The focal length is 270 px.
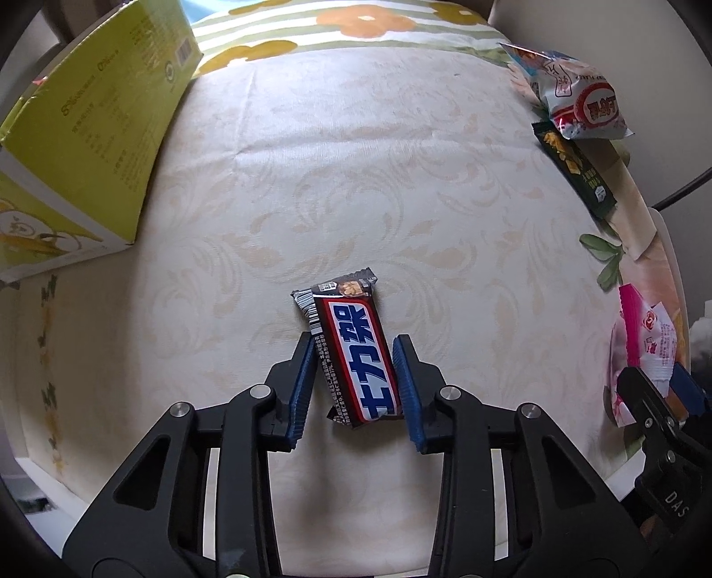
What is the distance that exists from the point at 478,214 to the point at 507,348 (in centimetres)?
7.8

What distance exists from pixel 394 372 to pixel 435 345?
31 millimetres

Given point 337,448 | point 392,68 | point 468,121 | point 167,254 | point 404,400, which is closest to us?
point 404,400

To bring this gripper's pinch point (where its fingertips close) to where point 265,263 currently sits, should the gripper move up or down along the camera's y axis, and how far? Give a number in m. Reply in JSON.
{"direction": "up", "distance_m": 0.039}

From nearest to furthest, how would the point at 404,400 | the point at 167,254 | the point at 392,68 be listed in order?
the point at 404,400 < the point at 167,254 < the point at 392,68

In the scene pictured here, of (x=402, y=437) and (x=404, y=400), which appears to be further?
(x=402, y=437)

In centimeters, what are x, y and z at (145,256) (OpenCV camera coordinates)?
(-13.5, -0.9, 13.7)

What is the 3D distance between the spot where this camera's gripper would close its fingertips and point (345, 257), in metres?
0.04

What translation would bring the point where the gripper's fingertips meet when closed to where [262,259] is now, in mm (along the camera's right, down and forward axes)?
(-48, -41, 7)

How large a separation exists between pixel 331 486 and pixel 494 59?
40.8cm

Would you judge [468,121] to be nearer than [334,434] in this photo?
No

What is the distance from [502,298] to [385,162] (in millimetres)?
104

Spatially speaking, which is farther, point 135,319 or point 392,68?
point 392,68

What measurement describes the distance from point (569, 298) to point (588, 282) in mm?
26

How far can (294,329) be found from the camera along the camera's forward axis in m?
0.13

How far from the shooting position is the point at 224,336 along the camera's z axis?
4.92 inches

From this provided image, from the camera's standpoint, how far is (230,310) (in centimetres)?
12.9

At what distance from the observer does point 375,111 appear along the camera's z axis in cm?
17.3

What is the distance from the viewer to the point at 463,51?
8.64 inches

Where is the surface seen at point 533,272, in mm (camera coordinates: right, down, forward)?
(103, 1, 136)

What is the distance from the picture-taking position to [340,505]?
0.317ft

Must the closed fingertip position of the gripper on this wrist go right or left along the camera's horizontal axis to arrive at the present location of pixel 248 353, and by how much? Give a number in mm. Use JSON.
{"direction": "left", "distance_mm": 53}

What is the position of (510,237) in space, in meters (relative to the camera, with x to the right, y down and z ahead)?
(0.091, -0.020, 0.143)

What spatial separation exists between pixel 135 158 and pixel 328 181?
13.5 centimetres

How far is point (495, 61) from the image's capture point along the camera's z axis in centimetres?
21.8

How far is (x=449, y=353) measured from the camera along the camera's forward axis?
4.84 inches

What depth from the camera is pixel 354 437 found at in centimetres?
11.0
